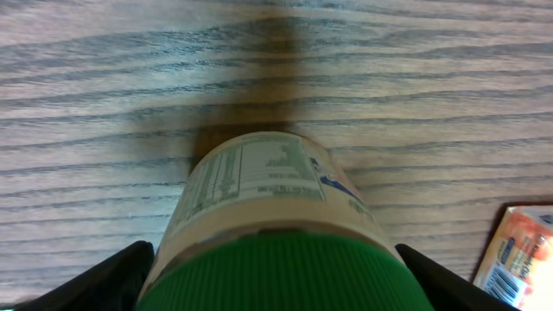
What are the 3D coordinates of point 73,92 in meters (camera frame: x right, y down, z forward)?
(-0.070, -0.021, 0.097)

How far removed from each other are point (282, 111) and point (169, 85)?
41 mm

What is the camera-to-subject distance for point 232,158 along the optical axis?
3.55 inches

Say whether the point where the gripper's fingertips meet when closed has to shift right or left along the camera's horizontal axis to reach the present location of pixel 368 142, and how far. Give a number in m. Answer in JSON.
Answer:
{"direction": "right", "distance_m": 0.038}

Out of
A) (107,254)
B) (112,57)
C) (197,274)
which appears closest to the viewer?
(197,274)

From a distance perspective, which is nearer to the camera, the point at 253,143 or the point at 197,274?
the point at 197,274

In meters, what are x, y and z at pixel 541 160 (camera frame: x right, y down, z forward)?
(0.118, 0.003, 0.123)

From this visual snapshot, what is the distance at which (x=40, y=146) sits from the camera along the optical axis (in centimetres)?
10.3

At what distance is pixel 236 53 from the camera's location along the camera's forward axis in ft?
0.315

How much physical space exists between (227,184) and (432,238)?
113 millimetres

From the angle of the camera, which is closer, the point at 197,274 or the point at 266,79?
the point at 197,274

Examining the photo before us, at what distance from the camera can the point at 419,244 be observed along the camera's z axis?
0.136 m

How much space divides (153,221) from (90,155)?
0.120 feet

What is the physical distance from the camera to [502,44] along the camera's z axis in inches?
4.00

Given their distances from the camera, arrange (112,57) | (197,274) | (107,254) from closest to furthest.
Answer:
(197,274), (112,57), (107,254)

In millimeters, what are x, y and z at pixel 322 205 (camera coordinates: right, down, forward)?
(11, 12, 66)

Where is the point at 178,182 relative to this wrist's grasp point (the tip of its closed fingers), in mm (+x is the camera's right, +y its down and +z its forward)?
(-39, -23, 19)

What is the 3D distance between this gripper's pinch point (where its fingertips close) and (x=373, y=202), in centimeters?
5.5

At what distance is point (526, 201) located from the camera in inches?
5.16

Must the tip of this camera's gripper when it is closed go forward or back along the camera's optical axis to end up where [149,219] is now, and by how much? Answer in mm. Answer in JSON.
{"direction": "forward", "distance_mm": 24}

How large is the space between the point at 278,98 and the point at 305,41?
0.022 metres

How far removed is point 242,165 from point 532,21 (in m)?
0.114

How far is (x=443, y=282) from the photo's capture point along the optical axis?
67 millimetres

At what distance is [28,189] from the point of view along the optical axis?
0.110 m

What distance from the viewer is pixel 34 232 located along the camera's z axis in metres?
0.118

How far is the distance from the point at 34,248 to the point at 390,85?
162mm

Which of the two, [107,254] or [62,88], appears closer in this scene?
[62,88]
